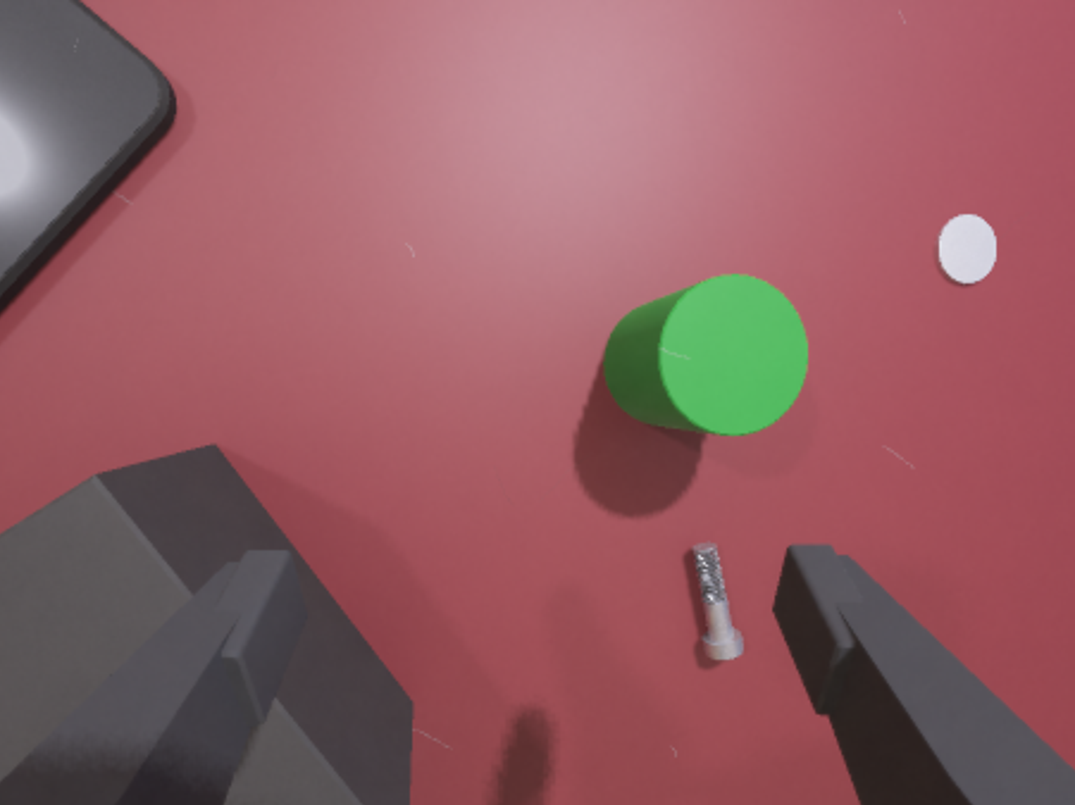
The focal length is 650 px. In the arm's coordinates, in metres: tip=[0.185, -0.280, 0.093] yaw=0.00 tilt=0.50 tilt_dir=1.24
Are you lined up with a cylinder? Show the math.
Cylinder: at (709, 358)
Spot straight below the gripper: (482, 484)
Offset right in the image: about 0.051 m
Offset up in the image: about 0.037 m
Image right, in the arm's axes = (cos(yaw), sin(yaw)) = (cos(0.00), sin(0.00)) = (1.000, 0.000)
Image up, in the arm's axes = (-sin(yaw), cos(yaw)) = (0.000, 1.000)
Move = offset right * image right + offset up * image up = 0.051 * (1.000, 0.000) + 0.037 * (0.000, 1.000) = (0.051, 0.037) m
Goal = tip + move = (0.185, -0.280) + (0.051, 0.037) = (0.236, -0.243) m
Length of the move = sqrt(0.051^2 + 0.037^2) = 0.063 m
Lined up (within 0.02 m)? 0.063 >= 0.02, so no
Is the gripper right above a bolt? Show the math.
Bolt: at (716, 608)
Spot straight below the gripper: (482, 484)
Offset right in the image: about 0.072 m
Offset up in the image: about -0.040 m
Image right, in the arm's axes = (cos(yaw), sin(yaw)) = (cos(0.00), sin(0.00)) = (1.000, 0.000)
Image up, in the arm's axes = (-sin(yaw), cos(yaw)) = (0.000, 1.000)
Move = offset right * image right + offset up * image up = 0.072 * (1.000, 0.000) + (-0.040) * (0.000, 1.000) = (0.072, -0.040) m
Goal = tip + move = (0.185, -0.280) + (0.072, -0.040) = (0.257, -0.320) m
Length of the move = sqrt(0.072^2 + (-0.040)^2) = 0.082 m
Lined up (within 0.02 m)? 0.082 >= 0.02, so no
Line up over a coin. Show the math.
Coin: at (966, 248)
Spot straight below the gripper: (482, 484)
Offset right in the image: about 0.167 m
Offset up in the image: about 0.077 m
Image right, in the arm's axes = (cos(yaw), sin(yaw)) = (cos(0.00), sin(0.00)) = (1.000, 0.000)
Image up, in the arm's axes = (-sin(yaw), cos(yaw)) = (0.000, 1.000)
Move = offset right * image right + offset up * image up = 0.167 * (1.000, 0.000) + 0.077 * (0.000, 1.000) = (0.167, 0.077) m
Goal = tip + move = (0.185, -0.280) + (0.167, 0.077) = (0.352, -0.203) m
Length of the move = sqrt(0.167^2 + 0.077^2) = 0.184 m
Lined up before moving (within 0.02 m)? 0.184 >= 0.02, so no
